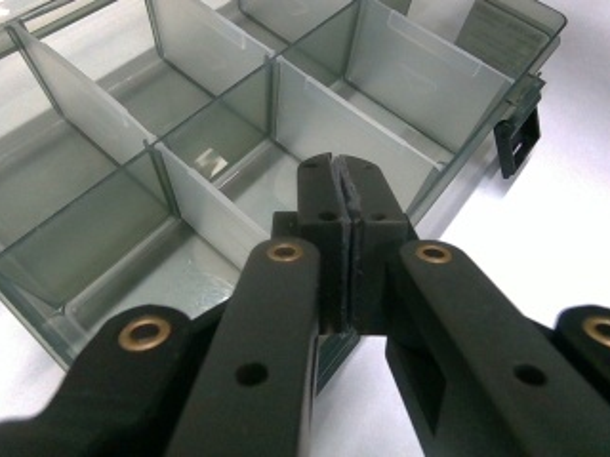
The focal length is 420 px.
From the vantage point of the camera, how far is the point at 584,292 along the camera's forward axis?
148 millimetres

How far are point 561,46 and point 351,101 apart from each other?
5.00 inches

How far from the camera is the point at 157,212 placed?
0.136 meters

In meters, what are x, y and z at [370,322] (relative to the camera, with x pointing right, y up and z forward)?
(0.013, -0.019, 0.082)

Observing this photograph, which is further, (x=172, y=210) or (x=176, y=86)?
(x=176, y=86)

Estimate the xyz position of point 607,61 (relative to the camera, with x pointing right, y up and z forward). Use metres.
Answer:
(0.159, 0.088, 0.214)

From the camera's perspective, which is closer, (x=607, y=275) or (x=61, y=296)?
(x=61, y=296)

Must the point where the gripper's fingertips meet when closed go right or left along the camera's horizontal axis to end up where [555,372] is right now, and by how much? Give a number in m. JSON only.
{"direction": "right", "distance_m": 0.024}

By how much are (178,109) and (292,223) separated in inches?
4.20

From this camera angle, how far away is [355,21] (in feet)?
0.516

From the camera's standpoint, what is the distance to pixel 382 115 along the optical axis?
0.180 m

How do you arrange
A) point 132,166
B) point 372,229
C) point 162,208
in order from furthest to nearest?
1. point 162,208
2. point 132,166
3. point 372,229

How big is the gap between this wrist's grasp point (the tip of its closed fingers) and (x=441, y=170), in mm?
34

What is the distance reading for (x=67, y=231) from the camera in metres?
0.105

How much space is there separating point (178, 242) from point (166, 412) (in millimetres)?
97

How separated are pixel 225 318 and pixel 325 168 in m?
0.049

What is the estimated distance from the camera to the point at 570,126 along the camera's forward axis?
188 mm

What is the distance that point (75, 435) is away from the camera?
0.043 meters

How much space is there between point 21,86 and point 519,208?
20.5 cm

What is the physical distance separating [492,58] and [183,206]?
14.7 cm

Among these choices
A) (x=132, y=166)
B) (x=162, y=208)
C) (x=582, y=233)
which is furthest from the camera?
(x=582, y=233)

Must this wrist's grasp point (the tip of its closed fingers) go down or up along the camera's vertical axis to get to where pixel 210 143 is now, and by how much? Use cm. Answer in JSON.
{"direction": "up", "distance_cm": 2.3}

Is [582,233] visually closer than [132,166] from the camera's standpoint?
No

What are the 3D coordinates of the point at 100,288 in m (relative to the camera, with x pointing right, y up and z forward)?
(-0.065, -0.019, 0.132)

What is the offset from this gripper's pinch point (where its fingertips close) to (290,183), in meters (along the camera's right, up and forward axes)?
(-0.012, 0.012, 0.050)

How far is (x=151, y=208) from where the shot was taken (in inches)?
5.18

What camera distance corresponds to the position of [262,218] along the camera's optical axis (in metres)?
0.150
